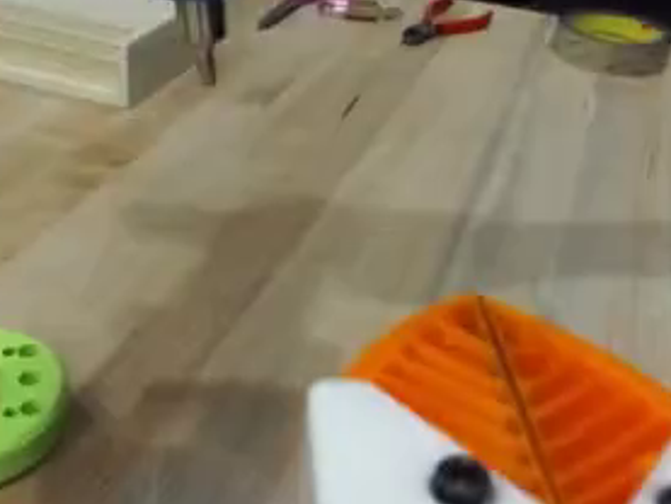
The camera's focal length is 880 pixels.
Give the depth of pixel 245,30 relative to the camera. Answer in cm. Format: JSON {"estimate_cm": 82.8}
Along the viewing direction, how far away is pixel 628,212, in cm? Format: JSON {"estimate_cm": 59.6}
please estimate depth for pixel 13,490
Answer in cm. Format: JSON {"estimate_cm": 34.7}
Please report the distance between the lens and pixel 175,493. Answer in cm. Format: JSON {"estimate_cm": 35.6}
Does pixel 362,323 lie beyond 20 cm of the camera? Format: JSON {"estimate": true}
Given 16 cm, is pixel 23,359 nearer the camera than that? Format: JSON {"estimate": false}
